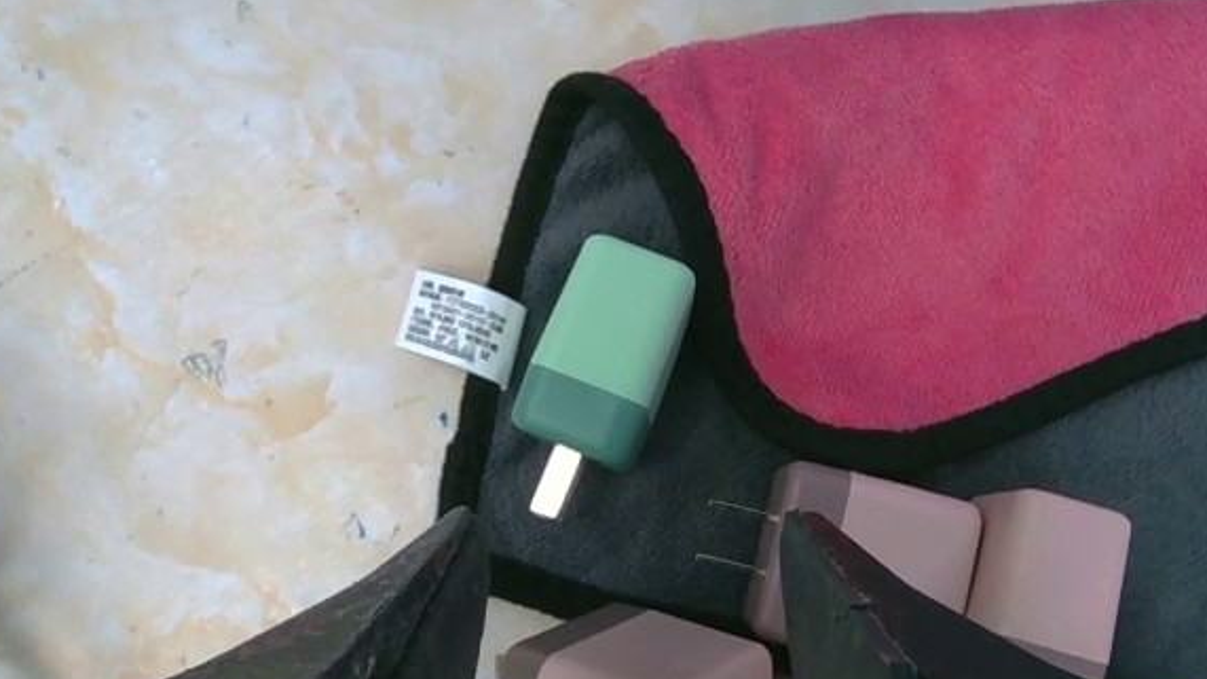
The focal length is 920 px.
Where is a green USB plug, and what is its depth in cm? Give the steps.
Position in the image: (605, 358)
Opposite edges: (543, 517), (644, 249)
Apparent span = sqrt((644 - 543)**2 + (517 - 249)**2) = 286 px
Physical span ~ 6.2 cm
Distance = focal length * physical span / apparent span = 920 * 6.2 / 286 = 19.9 cm
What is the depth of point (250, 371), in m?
0.231
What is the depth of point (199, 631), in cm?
22.4
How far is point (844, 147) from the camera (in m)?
0.217
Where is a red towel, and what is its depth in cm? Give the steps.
Position in the image: (1009, 185)
Opposite edges: (1086, 5), (1133, 341)
Apparent span = sqrt((1133 - 1086)**2 + (341 - 5)**2) = 339 px
Physical span ~ 8.6 cm
Distance = focal length * physical span / apparent span = 920 * 8.6 / 339 = 23.3 cm
